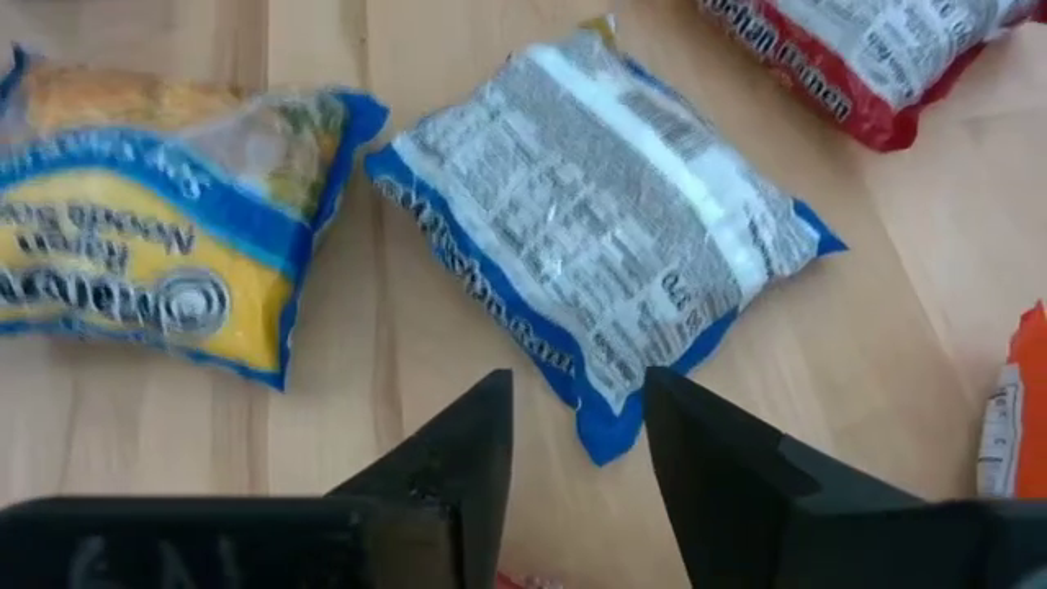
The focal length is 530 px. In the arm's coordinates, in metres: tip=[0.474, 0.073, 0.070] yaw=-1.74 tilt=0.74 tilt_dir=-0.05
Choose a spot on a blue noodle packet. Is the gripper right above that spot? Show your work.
Blue noodle packet: at (606, 223)
Spot straight below the gripper: (579, 422)
Gap right in the picture ≈ 0.009 m
Gap up in the picture ≈ 0.053 m
Picture right, in the arm's axes = (cos(yaw), sin(yaw)) = (cos(-1.74), sin(-1.74)) = (-0.168, -0.986)
Picture up, in the arm's axes = (-sin(yaw), cos(yaw)) = (0.986, -0.168)
Move = gap right × picture right + gap up × picture up = 0.009 × (-0.168, -0.986) + 0.053 × (0.986, -0.168) = (0.051, -0.018) m
Target = tip + move = (0.474, 0.073) + (0.051, -0.018) = (0.525, 0.055) m
Distance to move = √(0.051² + (-0.018)²) = 0.054 m
Lined up (within 0.02 m)? 0.054 ≥ 0.02, so no
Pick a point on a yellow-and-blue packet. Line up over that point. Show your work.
Yellow-and-blue packet: at (172, 179)
Spot straight below the gripper: (579, 422)
Gap right in the picture ≈ -0.127 m
Gap up in the picture ≈ 0.073 m
Picture right, in the arm's axes = (cos(yaw), sin(yaw)) = (cos(-1.74), sin(-1.74)) = (-0.168, -0.986)
Picture up, in the arm's axes = (-sin(yaw), cos(yaw)) = (0.986, -0.168)
Move = gap right × picture right + gap up × picture up = -0.127 × (-0.168, -0.986) + 0.073 × (0.986, -0.168) = (0.093, 0.113) m
Target = tip + move = (0.474, 0.073) + (0.093, 0.113) = (0.567, 0.186) m
Distance to move = √(0.093² + 0.113²) = 0.146 m
Already lined up (within 0.02 m)? 0.146 ≥ 0.02, so no
